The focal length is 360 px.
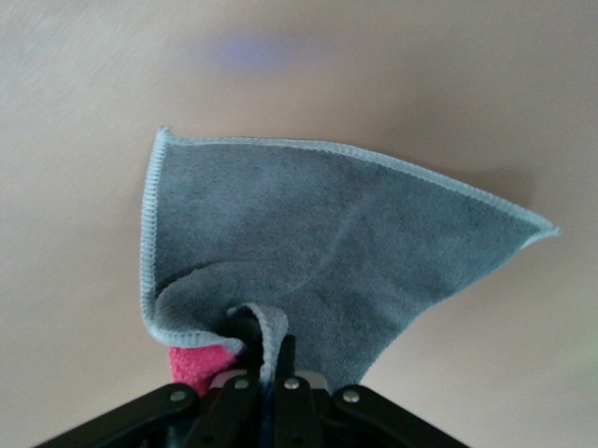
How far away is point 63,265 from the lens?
0.203 m

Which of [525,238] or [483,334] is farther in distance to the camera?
[483,334]

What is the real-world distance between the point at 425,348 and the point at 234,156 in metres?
0.209

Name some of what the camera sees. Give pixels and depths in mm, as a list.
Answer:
- cloth [327, 253]: 197 mm

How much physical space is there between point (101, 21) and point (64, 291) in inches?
5.88

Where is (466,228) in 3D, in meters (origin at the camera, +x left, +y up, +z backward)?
(-0.093, -0.001, -0.202)

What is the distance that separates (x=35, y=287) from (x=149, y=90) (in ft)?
0.443

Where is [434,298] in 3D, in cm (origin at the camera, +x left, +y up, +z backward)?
(-8.1, -4.4, -22.0)

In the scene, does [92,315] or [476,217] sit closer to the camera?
[476,217]

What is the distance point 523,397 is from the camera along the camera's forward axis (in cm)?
33.2

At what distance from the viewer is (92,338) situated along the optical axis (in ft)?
0.756

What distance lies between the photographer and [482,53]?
0.181 m

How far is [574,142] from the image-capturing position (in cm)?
21.2

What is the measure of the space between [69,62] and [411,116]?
0.540ft

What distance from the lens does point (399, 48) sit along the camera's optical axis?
174mm

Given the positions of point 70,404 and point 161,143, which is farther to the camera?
point 70,404

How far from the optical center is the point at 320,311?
0.649 feet

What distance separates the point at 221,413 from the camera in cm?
9.9
